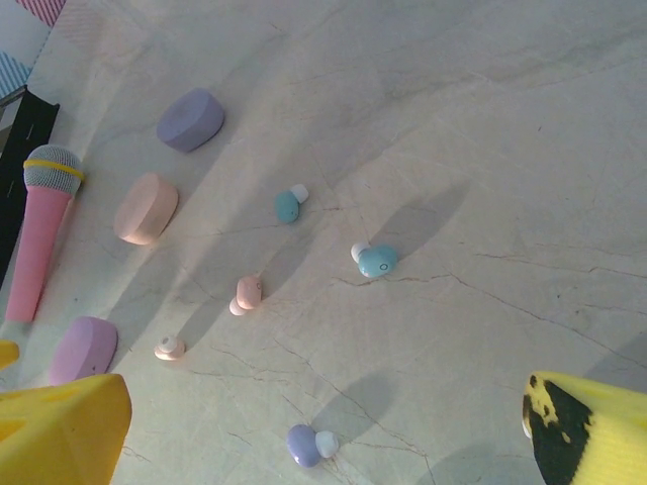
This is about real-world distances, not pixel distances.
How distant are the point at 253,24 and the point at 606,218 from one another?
32.8cm

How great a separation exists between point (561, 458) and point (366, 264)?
13.9cm

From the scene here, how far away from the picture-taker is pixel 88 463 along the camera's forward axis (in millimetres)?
79

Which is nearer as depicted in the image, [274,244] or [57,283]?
[274,244]

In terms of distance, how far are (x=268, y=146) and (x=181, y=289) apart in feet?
0.414

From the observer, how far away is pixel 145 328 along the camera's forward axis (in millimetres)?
302

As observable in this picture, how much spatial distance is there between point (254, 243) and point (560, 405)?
8.66 inches

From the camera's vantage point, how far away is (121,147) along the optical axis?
1.346 ft

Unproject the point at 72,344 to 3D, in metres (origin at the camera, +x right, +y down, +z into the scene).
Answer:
(-0.196, 0.080, 0.313)

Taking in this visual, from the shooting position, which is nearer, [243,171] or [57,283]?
[243,171]

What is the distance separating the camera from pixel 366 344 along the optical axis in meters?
0.213

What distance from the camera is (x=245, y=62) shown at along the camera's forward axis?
35.2cm

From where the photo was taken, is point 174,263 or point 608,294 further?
point 174,263

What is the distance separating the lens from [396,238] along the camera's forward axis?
0.224 metres

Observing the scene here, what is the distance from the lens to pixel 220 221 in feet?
0.982

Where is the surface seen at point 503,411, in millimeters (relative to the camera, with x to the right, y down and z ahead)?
(81, 73, 172)

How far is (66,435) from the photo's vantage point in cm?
7.3

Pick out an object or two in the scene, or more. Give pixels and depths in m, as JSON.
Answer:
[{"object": "earbuds", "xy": [247, 293], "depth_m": 0.249}]
